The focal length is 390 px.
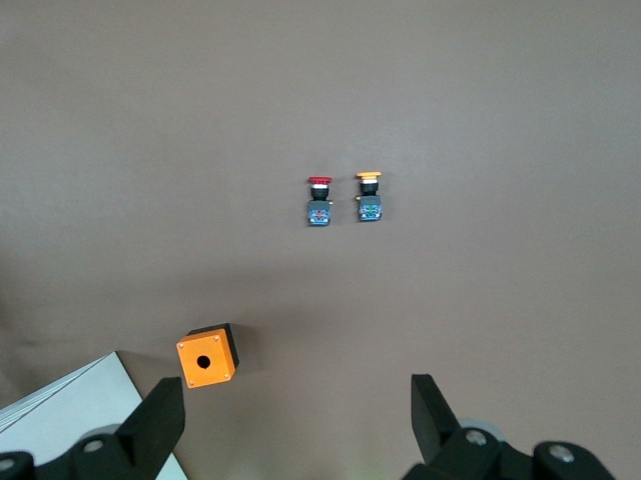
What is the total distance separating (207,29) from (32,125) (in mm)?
333

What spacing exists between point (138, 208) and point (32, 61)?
0.951ft

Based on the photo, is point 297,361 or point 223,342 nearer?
point 223,342

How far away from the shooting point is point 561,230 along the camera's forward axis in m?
0.64

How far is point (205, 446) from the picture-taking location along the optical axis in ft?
2.29

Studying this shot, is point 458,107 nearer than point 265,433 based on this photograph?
Yes

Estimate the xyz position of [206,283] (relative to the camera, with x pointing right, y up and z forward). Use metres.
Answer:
(-0.199, -0.072, 0.664)

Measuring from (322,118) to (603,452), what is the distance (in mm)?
764

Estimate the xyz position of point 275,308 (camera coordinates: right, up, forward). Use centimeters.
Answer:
(-8.1, -11.5, 66.6)

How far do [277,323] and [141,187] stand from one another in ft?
1.07

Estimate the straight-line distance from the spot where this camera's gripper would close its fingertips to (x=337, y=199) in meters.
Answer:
0.50

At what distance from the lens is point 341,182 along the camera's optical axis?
2.102 feet

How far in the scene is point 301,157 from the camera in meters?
0.64

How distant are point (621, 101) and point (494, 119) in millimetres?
204

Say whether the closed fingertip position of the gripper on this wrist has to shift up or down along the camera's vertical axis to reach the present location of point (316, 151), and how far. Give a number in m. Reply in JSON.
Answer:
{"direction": "up", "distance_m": 0.208}

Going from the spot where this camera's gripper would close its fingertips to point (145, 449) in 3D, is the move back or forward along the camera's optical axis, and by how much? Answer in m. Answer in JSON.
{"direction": "back", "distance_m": 0.045}

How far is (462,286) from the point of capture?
0.66m

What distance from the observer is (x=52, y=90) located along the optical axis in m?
0.63

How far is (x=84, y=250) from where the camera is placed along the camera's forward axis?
0.66 m

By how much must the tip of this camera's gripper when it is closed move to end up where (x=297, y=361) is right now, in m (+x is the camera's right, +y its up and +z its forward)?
(-0.033, -0.150, 0.512)

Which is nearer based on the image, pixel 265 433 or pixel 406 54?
pixel 406 54

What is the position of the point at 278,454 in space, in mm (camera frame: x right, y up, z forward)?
(-79, -386, 696)

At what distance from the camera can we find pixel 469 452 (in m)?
0.10

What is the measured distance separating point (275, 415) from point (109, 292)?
14.28 inches

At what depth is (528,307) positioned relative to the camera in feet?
2.16
